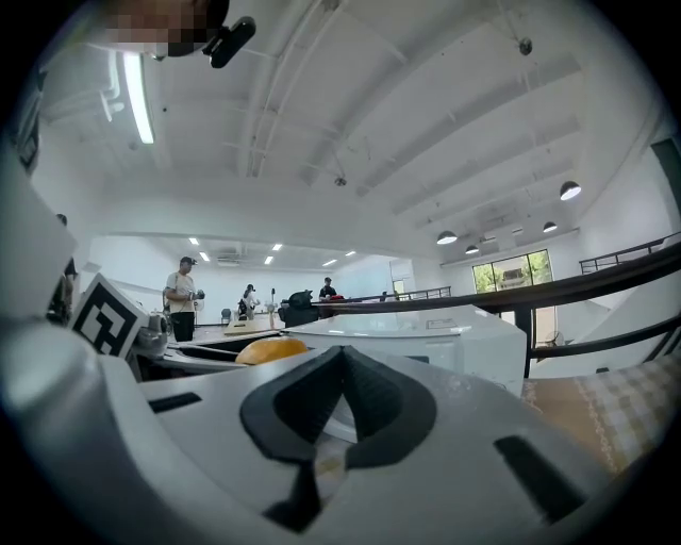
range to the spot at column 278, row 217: 3.07 metres
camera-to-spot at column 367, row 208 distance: 4.45 metres
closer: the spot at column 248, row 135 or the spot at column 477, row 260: the spot at column 248, row 135
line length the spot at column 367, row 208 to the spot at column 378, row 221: 0.53 metres
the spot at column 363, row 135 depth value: 2.40 metres
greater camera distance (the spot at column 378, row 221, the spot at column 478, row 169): the spot at column 378, row 221
